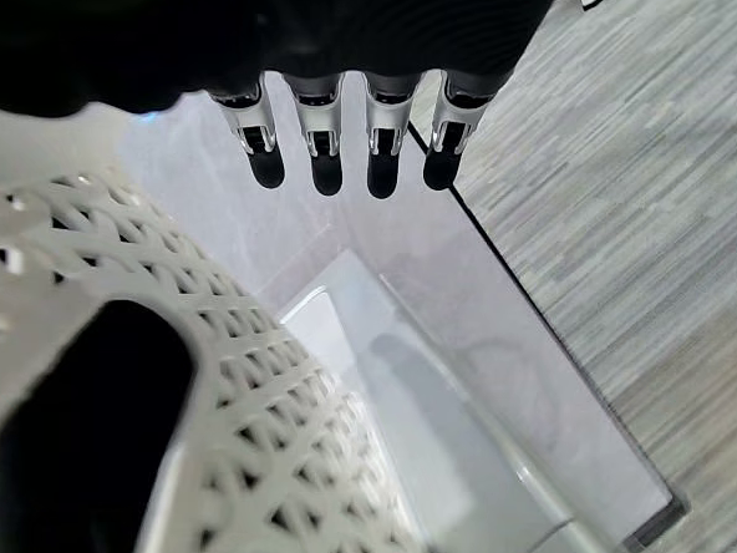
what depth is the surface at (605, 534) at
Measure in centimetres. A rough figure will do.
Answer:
approximately 15 centimetres
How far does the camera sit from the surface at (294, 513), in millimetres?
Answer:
approximately 117 millimetres
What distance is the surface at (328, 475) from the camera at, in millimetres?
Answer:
approximately 141 millimetres
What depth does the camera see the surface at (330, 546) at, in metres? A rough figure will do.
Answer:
approximately 0.12 metres
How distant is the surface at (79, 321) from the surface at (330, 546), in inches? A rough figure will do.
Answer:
approximately 4 inches
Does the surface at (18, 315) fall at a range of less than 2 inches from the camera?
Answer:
no
